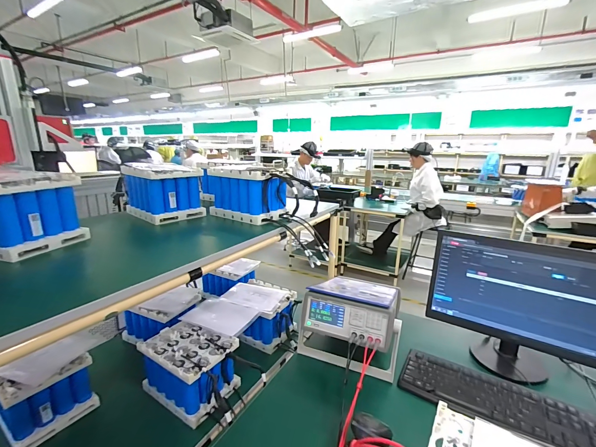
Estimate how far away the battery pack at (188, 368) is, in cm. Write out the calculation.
Edges: (192, 323), (192, 428)
Real span ≈ 31.4 cm
Span in the image = 428 - 323 = 105 px
Focal length ≈ 290 px
Distance = focal length * real span / span in the image = 290 * 31.4 / 105 = 86.7 cm
